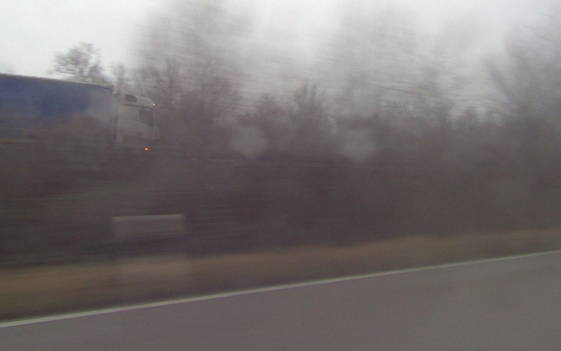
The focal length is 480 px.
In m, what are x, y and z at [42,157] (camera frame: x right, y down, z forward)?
(-5.51, -0.39, 10.56)

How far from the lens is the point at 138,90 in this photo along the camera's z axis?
49.4ft

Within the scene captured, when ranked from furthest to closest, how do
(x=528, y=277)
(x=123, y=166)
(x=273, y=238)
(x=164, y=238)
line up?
(x=123, y=166), (x=273, y=238), (x=164, y=238), (x=528, y=277)

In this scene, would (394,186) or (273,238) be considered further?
(394,186)

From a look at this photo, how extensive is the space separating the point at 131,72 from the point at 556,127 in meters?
18.1

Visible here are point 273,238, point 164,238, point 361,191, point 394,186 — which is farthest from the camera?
point 394,186

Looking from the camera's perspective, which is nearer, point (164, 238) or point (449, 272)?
point (449, 272)

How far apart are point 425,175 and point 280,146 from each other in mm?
5818

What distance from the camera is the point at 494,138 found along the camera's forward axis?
20.1 m

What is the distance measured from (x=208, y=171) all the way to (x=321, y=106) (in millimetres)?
3819

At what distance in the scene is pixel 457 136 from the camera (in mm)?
18761

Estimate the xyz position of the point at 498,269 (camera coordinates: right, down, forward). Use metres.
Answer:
(3.31, 1.38, 8.05)

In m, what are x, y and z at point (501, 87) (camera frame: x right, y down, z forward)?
(11.63, -4.50, 27.68)

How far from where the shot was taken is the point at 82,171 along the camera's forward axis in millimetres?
12703

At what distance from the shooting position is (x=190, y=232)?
10708 millimetres

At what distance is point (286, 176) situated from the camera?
12.3m

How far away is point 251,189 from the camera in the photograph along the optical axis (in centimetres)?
1135

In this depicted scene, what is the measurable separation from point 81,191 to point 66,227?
0.99m

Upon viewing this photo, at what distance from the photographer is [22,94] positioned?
2157 centimetres

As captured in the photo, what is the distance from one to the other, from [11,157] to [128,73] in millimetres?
7185

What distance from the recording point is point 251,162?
12.7 meters

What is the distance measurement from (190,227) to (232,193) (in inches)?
57.4

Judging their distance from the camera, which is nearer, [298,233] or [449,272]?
[449,272]
